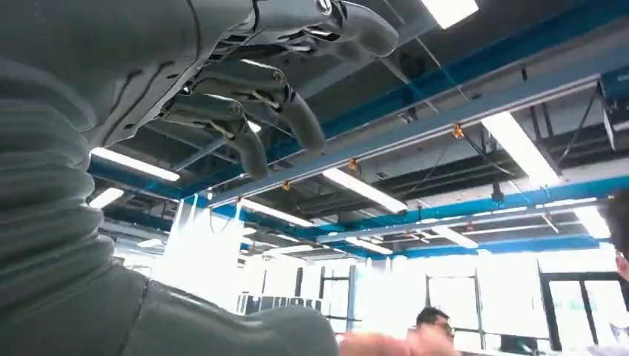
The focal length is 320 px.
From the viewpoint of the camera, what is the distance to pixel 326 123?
338.4 cm
